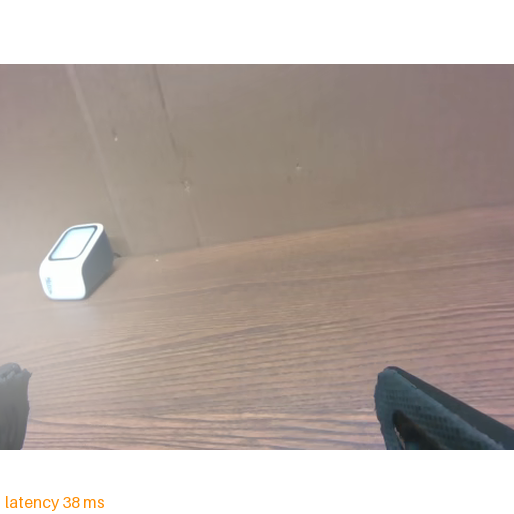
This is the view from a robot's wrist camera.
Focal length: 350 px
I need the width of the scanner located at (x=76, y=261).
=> 142 mm
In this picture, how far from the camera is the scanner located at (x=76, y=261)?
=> 555 mm
